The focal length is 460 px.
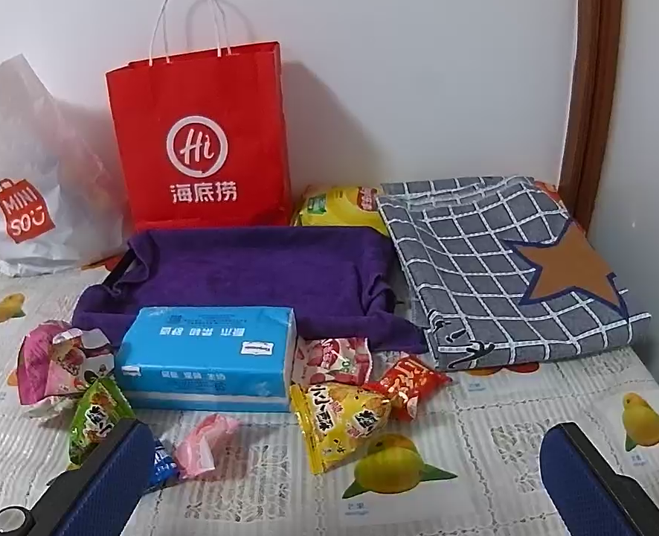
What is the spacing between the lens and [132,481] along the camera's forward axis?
0.301 ft

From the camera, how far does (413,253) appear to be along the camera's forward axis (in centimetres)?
50.5

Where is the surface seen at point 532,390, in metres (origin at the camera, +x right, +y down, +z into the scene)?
(0.189, 0.113, 0.387)

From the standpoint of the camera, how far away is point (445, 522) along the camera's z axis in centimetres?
27.9

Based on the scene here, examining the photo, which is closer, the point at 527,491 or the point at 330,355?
the point at 527,491

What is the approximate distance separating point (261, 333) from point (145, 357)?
10.3 centimetres

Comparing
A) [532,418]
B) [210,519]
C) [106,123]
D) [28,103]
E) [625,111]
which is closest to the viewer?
[210,519]

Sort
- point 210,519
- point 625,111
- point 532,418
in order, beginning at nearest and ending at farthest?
point 210,519
point 532,418
point 625,111

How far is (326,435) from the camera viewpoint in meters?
0.322

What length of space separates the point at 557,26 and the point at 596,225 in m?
0.334

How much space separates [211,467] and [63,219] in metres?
0.441

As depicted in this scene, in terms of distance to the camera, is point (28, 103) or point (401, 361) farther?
point (28, 103)

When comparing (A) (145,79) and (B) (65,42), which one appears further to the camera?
(B) (65,42)

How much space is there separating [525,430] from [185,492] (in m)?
0.282

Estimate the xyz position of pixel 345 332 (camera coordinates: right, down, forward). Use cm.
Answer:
(1.5, 6.2, 44.0)

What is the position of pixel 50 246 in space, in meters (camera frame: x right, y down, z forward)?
(-0.406, -0.036, 0.581)

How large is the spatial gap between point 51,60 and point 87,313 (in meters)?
0.439

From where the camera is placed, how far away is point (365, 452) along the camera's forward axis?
0.344m

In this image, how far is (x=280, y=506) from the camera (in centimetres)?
29.6

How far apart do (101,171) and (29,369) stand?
348mm

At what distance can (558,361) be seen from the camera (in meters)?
0.419

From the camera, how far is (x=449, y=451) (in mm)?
338

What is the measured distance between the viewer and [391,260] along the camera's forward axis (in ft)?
1.868
